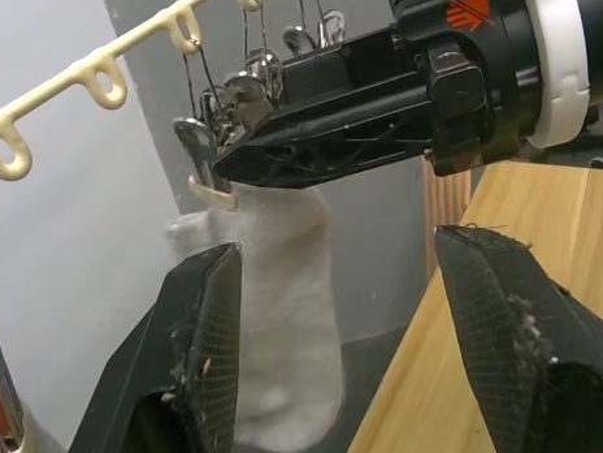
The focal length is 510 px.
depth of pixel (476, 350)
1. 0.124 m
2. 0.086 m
2. 0.086 m

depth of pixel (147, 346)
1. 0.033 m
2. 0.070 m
2. 0.070 m

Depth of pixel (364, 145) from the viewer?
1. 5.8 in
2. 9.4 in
1. 5.8 in

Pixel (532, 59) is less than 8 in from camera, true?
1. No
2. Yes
2. Yes

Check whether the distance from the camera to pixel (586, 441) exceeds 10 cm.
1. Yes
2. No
2. No

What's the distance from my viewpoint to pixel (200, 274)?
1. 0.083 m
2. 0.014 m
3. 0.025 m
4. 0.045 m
1. 0.083 m

